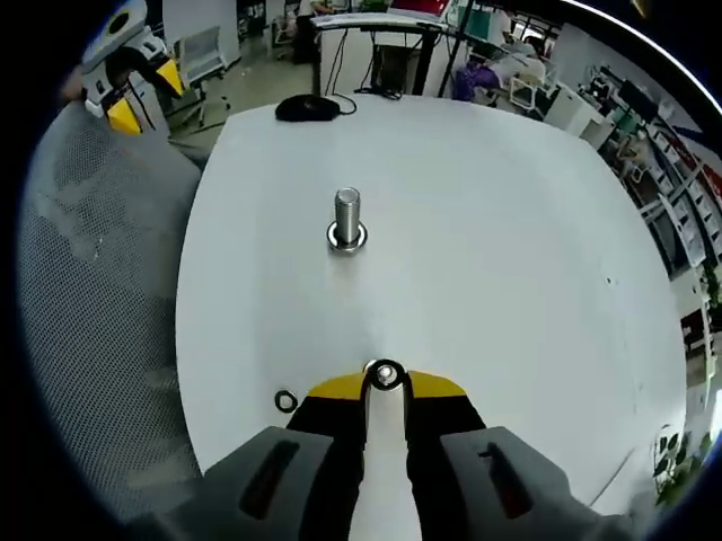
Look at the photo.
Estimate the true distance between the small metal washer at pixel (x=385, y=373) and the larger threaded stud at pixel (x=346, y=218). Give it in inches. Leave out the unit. 4.7
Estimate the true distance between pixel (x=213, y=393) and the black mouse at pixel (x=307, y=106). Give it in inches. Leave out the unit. 16.0
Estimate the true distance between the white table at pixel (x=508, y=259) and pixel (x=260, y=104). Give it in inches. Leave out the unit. 102.4
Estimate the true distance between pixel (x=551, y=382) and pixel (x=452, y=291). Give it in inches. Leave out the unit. 6.2
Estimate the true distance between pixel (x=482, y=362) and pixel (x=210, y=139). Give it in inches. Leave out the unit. 95.6
